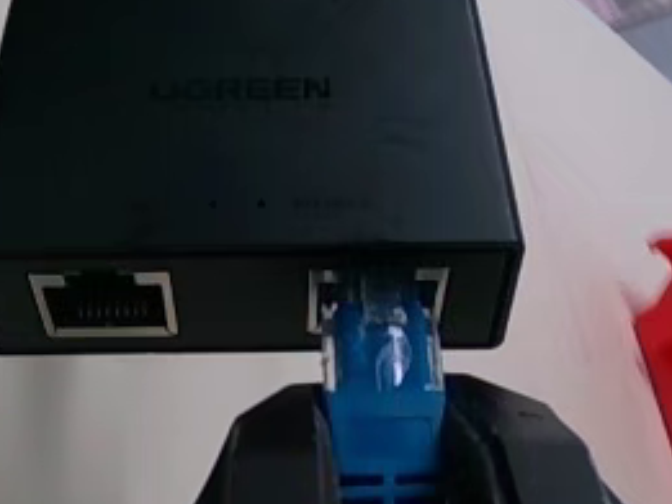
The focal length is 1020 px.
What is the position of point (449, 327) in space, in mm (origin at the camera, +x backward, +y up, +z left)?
(-119, -9, -13)

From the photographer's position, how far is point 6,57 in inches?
5.04

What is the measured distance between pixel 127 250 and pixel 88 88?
27mm

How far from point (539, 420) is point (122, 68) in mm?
71

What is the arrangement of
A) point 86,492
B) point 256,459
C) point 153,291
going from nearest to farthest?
point 256,459 → point 153,291 → point 86,492

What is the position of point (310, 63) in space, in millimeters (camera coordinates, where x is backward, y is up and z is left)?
(-130, 24, 3)

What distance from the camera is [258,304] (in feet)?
0.378

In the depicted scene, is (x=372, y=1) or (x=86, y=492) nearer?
(x=372, y=1)

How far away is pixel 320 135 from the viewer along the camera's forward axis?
0.396 ft

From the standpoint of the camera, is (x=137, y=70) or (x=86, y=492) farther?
(x=86, y=492)

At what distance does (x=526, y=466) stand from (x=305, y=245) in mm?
40

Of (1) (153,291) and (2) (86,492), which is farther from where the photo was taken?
(2) (86,492)

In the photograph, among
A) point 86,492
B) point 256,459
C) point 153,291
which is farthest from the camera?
point 86,492

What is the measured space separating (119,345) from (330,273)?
0.095 ft

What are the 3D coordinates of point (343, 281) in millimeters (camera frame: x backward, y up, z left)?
(-112, -3, -1)

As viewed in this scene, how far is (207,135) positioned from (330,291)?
24mm

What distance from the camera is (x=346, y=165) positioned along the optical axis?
11.7cm

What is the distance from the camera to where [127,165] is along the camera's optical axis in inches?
4.60

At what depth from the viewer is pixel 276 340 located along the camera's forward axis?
0.399ft

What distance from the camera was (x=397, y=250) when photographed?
0.109 meters

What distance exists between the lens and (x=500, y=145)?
0.400 ft

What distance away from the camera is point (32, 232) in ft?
0.363

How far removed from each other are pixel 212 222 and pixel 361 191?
0.017 m
